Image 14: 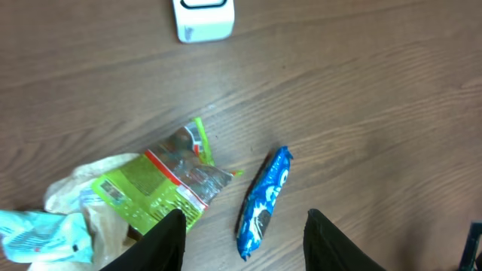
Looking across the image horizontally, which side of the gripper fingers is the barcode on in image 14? left
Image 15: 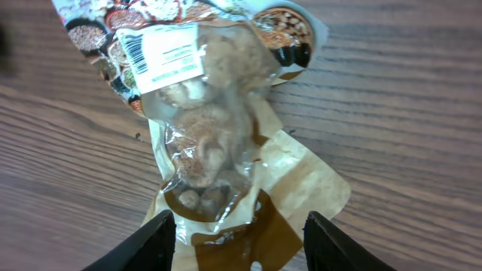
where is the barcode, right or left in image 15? left
